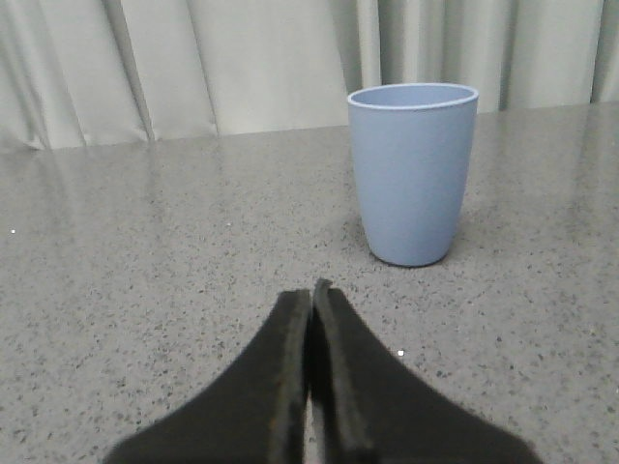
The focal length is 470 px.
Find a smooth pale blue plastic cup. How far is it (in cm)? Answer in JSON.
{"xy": [411, 130], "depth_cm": 25.8}
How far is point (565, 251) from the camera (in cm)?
31.2
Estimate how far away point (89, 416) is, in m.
0.21
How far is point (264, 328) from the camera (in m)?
0.10
